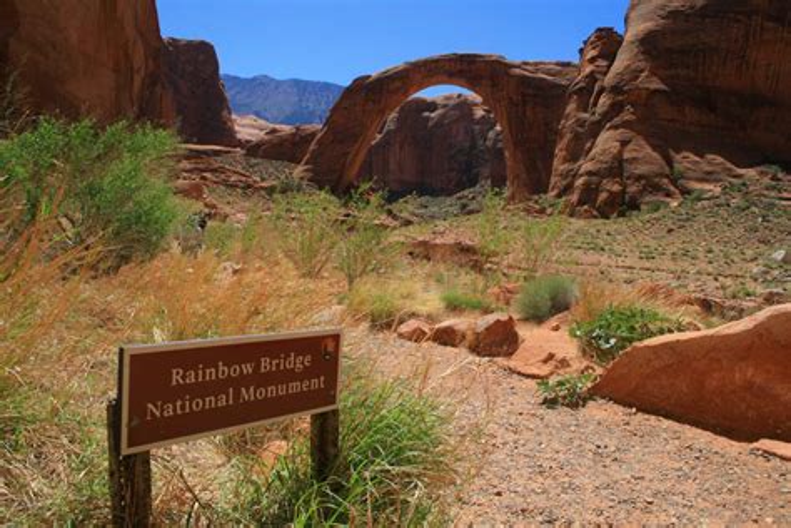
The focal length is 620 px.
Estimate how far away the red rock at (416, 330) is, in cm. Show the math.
Opposite edges: (396, 330), (431, 330)
Physical size ≈ 31.8 cm
Apparent size = 431 − 396 = 35 px
Depth = focal length × physical size / apparent size = 620 × 31.8 / 35 = 563.3 cm
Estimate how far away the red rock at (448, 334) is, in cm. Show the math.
Opposite edges: (430, 332), (470, 332)
Physical size ≈ 37.0 cm
Apparent size = 470 − 430 = 40 px
Depth = focal length × physical size / apparent size = 620 × 37.0 / 40 = 573.5 cm
